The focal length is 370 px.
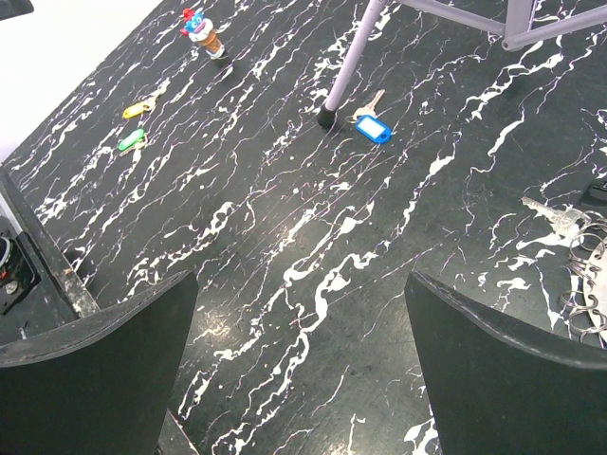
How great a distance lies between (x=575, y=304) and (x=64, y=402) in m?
0.329

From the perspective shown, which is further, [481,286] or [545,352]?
[481,286]

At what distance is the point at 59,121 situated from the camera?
2.307 ft

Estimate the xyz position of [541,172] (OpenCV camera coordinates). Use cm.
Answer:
(21.4, -5.3, 33.3)

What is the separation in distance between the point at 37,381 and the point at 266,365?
0.303m

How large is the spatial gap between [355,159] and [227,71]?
11.60 inches

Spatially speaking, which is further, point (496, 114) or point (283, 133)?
point (283, 133)

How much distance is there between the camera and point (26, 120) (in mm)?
742

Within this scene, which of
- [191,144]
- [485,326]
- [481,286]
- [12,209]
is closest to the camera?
[485,326]

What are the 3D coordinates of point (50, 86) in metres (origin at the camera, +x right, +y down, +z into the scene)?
(-0.512, -0.292, 0.743)

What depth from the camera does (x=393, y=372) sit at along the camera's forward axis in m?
0.305

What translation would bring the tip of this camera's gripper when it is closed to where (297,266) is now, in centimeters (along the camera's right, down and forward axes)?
(-0.5, 1.7, 23.2)

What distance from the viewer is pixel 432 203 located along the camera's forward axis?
358mm

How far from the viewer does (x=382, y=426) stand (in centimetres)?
29.1

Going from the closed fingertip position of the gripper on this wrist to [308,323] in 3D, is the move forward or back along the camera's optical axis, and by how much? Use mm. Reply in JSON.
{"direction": "forward", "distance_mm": 200}

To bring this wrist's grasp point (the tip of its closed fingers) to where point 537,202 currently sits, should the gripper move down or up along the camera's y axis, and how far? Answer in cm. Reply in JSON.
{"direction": "up", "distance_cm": 4.5}

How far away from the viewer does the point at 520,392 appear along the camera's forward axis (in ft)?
0.236

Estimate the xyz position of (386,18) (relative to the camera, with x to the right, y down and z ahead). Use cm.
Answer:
(11.2, -28.9, 50.0)

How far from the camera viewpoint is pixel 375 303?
33.5cm

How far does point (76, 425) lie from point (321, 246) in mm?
316

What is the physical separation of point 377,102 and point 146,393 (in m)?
0.410

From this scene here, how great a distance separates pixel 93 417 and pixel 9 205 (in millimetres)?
738

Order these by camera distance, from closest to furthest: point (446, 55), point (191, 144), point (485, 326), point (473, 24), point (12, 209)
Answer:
point (485, 326)
point (473, 24)
point (446, 55)
point (191, 144)
point (12, 209)

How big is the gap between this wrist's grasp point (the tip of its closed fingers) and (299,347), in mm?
213

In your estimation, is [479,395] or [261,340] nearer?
[479,395]

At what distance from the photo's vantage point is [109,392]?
8.4cm

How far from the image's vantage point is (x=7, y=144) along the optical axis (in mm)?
738
